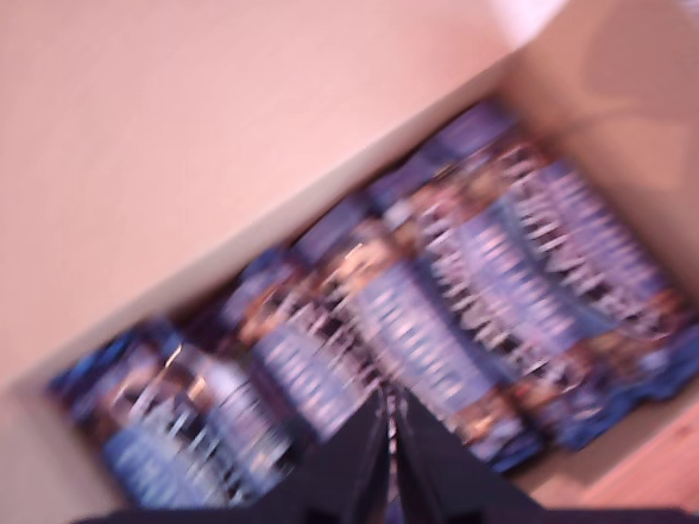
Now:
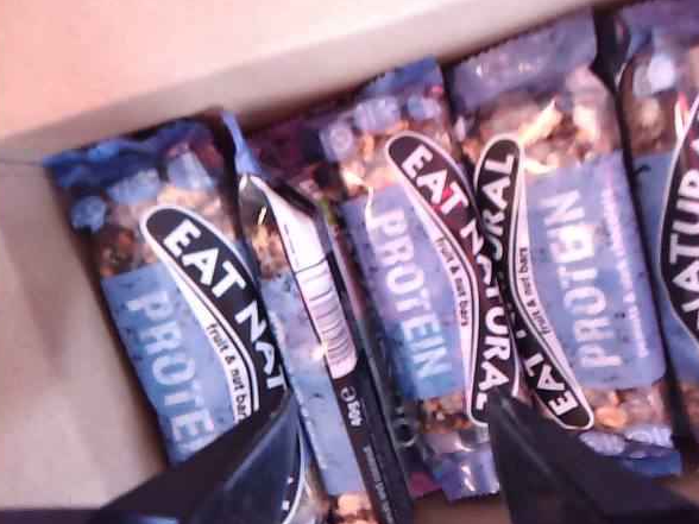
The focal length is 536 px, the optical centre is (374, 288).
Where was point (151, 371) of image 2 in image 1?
[145, 501]
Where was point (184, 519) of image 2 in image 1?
on the gripper
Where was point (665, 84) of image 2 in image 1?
[411, 215]
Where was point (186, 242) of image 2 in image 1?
[148, 404]
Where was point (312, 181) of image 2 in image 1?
[227, 341]
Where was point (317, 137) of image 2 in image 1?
[223, 312]
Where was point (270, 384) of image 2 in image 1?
[229, 482]
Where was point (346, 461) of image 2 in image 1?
hidden
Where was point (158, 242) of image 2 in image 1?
[131, 410]
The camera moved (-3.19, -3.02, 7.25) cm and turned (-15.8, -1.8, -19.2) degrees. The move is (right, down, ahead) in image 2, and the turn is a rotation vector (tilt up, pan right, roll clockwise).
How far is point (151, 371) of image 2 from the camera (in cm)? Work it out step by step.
Same point in image 1: (145, 501)
Lens distortion: small
Corrected for the turn = (145, 501) rotated by (15.8, 1.8, 19.2) degrees = (145, 267)
Disparity in y = 267 - 371 = -104 px
Pixels from centre = 267 - 288 = -21 px
Depth = (focal length * move down - pixels from centre * move ahead) / disparity = (536 * (-3.02) - (-21) * 7.25) / (-104) = (-1618.72 - (-152.25)) / (-104) = -1466.47 / (-104) = 14.1 cm
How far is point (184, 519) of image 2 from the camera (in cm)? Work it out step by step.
Same point in image 1: it moves with the camera, so can't triangulate
Depth ~ 7.7 cm
